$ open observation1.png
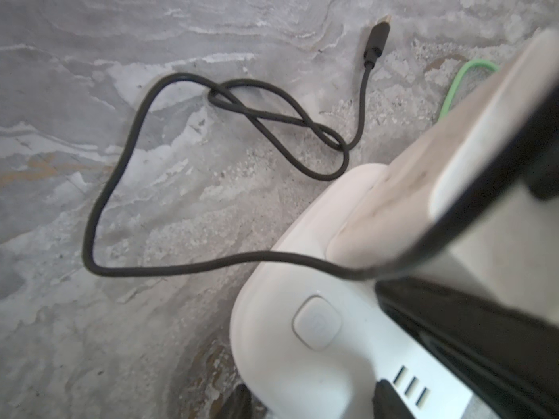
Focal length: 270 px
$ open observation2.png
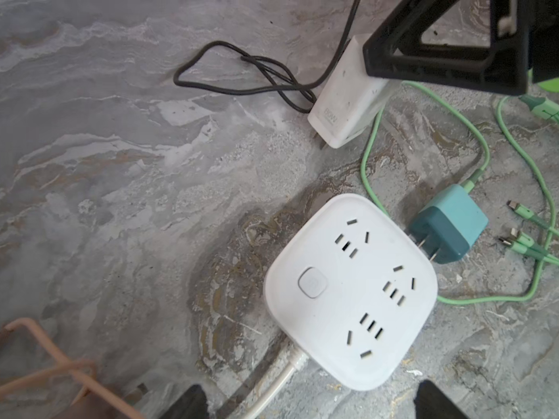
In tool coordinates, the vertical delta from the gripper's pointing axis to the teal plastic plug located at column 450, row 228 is 0.008 m up.
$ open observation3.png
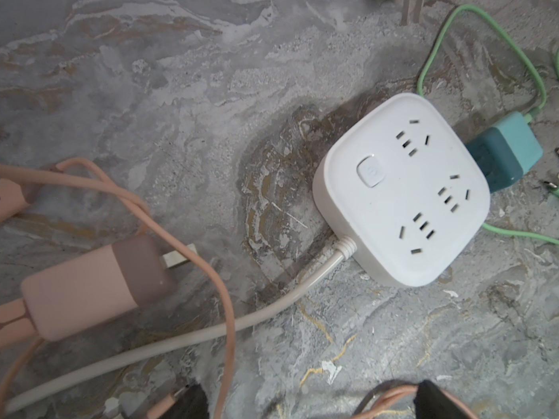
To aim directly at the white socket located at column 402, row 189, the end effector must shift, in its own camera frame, up.
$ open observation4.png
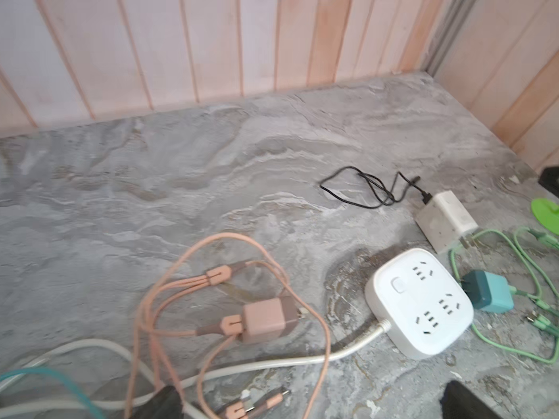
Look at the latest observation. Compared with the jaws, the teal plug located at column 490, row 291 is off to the right.
